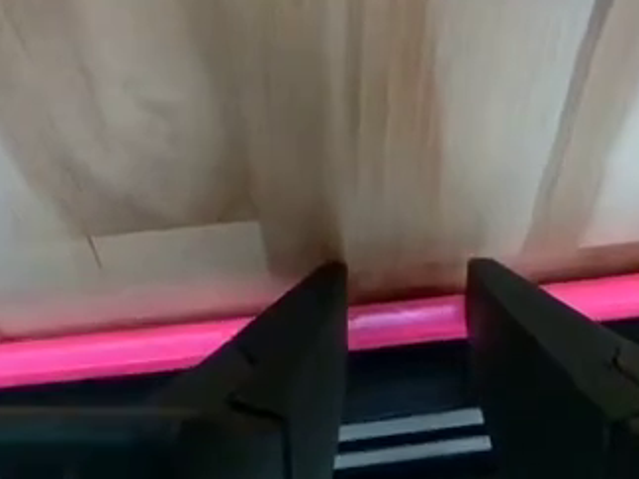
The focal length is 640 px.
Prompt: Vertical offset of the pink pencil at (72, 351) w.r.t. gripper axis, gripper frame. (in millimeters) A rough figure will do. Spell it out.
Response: down: nine millimetres

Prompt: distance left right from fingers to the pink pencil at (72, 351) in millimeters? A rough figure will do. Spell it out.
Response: left: fifty-eight millimetres

